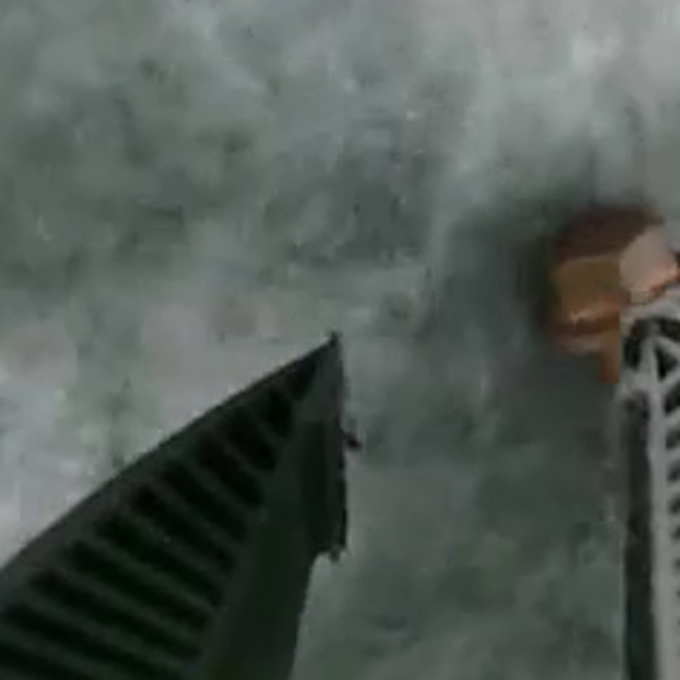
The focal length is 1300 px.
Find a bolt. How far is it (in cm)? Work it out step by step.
Location: (620, 275)
Opposite edges: (557, 342), (658, 223)
Size in the image = √((658 - 557)² + (342 - 223)²) = 156 px
Actual size ≈ 1.8 cm
Distance = focal length × actual size / size in the image = 1300 × 1.8 / 156 = 15.0 cm
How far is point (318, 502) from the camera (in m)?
0.12
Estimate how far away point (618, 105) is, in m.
0.15
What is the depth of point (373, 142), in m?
0.14
